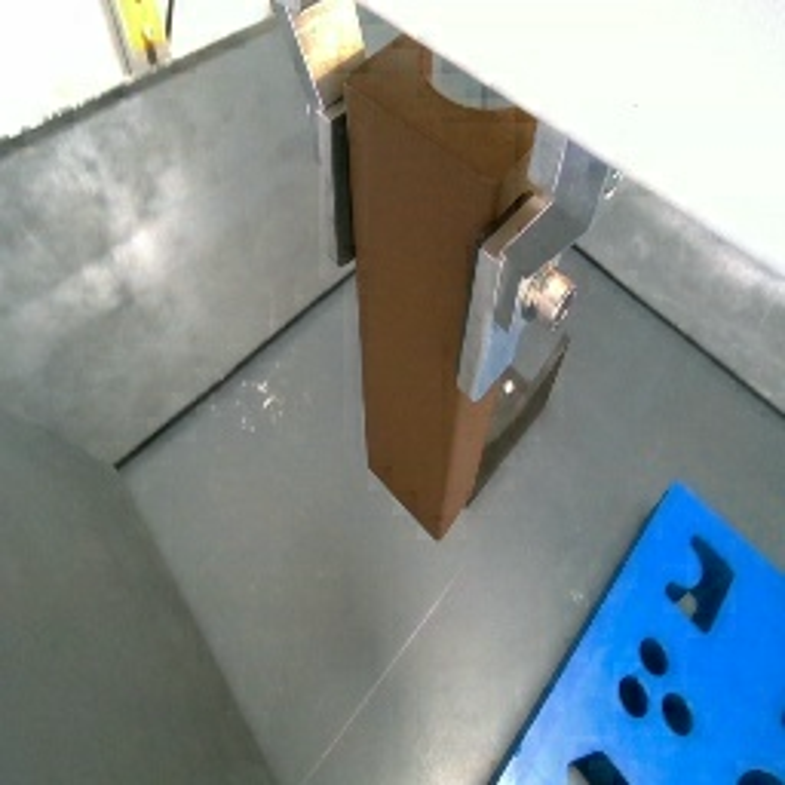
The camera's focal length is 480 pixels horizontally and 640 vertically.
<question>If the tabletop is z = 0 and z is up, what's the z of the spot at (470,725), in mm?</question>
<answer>Its height is 0 mm.</answer>
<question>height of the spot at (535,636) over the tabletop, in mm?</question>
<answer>It's 0 mm up.</answer>
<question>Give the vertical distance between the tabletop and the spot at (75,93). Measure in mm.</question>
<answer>It's 127 mm up.</answer>
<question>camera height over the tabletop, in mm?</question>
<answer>It's 369 mm up.</answer>
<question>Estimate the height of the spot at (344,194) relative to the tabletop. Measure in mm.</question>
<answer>Its height is 280 mm.</answer>
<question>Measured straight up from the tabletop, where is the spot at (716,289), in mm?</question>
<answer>It's 36 mm up.</answer>
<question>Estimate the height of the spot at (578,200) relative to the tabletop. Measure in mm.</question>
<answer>Its height is 312 mm.</answer>
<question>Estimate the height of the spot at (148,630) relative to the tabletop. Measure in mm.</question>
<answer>Its height is 35 mm.</answer>
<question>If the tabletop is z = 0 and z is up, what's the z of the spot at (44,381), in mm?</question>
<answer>Its height is 59 mm.</answer>
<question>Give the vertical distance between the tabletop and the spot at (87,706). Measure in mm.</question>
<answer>It's 76 mm up.</answer>
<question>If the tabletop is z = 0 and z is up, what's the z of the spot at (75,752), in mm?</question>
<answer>It's 86 mm up.</answer>
